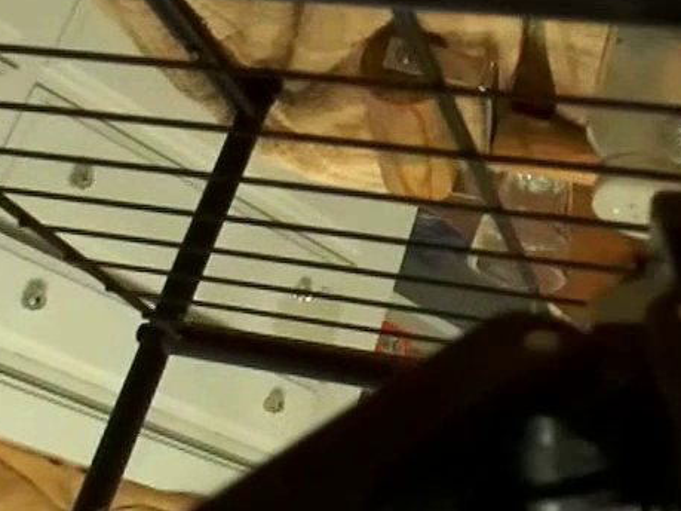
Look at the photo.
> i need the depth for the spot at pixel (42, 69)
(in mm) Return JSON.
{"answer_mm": 1642}
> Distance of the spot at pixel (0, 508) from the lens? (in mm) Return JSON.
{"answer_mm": 1650}
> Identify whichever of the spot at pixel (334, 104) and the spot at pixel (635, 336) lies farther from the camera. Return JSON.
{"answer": "spot at pixel (334, 104)"}
